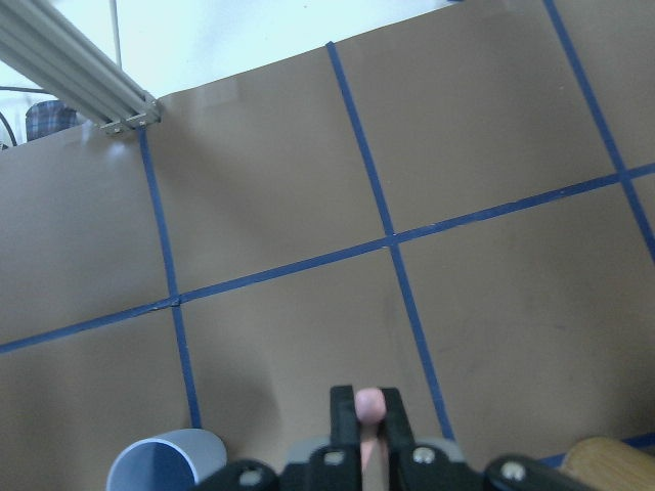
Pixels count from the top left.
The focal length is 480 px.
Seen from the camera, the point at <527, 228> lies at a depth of 19 inches.
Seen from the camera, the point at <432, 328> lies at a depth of 18 inches.
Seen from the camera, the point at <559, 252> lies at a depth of 18 inches.
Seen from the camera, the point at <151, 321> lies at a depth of 20 inches.
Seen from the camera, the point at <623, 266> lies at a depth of 18 inches.
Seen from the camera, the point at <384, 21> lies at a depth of 24 inches.
